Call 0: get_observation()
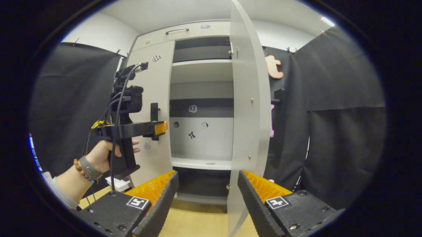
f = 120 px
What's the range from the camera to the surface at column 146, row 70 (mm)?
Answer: 399 millimeters
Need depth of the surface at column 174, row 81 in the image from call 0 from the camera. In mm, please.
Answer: 619 millimeters
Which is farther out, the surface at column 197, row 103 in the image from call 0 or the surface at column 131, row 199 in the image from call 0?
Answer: The surface at column 197, row 103 in the image from call 0
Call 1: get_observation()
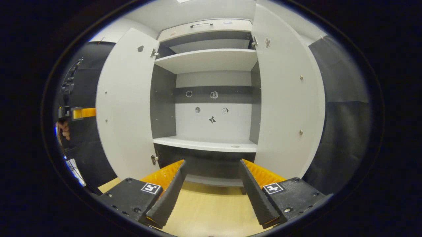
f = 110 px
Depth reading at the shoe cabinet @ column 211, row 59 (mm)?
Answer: 418 millimeters
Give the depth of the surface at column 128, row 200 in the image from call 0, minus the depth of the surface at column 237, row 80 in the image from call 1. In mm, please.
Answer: -518 millimeters
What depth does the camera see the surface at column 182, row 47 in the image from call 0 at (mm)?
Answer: 485 millimeters
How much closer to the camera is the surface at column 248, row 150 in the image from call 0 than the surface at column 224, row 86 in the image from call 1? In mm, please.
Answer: 411 millimeters
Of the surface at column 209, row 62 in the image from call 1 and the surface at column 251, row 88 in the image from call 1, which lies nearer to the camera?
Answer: The surface at column 209, row 62 in the image from call 1
